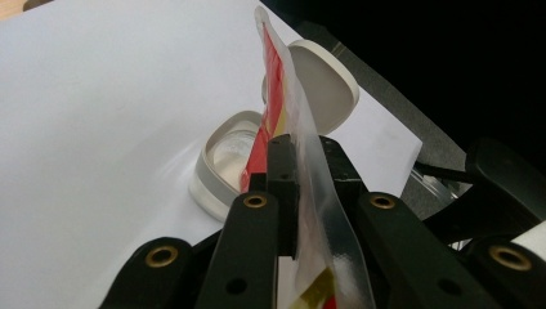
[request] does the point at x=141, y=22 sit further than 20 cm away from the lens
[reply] yep
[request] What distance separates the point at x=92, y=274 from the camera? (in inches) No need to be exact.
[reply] I'd say 10 in.
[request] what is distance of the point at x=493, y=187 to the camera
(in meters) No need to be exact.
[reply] Around 0.36 m.
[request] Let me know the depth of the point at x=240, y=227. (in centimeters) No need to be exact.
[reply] 7 cm from the camera.
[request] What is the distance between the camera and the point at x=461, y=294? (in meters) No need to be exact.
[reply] Around 0.05 m.
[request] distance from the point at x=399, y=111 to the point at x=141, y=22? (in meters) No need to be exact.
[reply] That's roughly 1.29 m.
